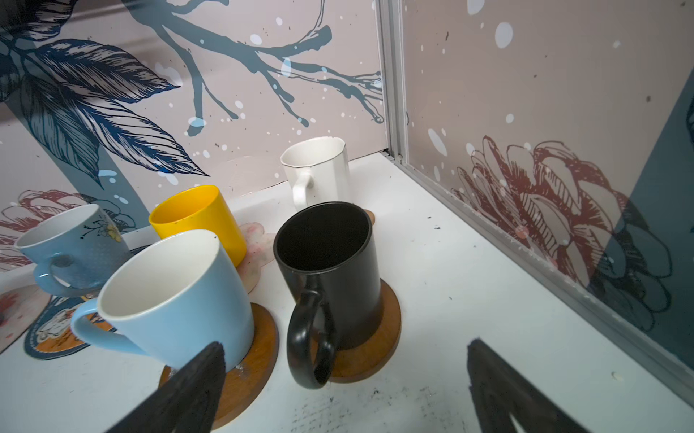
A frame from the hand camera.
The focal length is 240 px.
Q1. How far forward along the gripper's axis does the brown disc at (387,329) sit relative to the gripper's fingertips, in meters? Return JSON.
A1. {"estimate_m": 0.094}

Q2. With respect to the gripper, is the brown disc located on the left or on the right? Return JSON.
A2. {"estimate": "right"}

